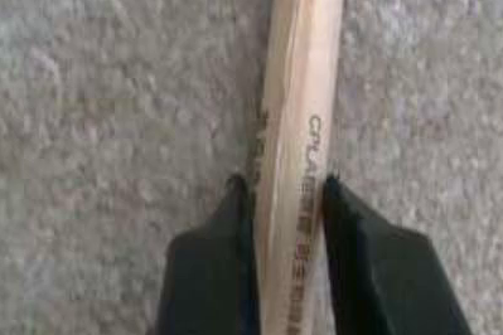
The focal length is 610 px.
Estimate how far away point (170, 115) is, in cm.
12.9
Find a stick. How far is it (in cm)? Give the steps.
Location: (306, 27)
Edges: (255, 195), (320, 202)
Size in the image = sqrt((320 - 255)^2 + (202 - 195)^2) = 65 px
True size: about 1.3 cm
Depth = focal length * true size / size in the image = 610 * 1.3 / 65 = 12.2 cm
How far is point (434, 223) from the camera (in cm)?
14.5
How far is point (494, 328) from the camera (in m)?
0.148
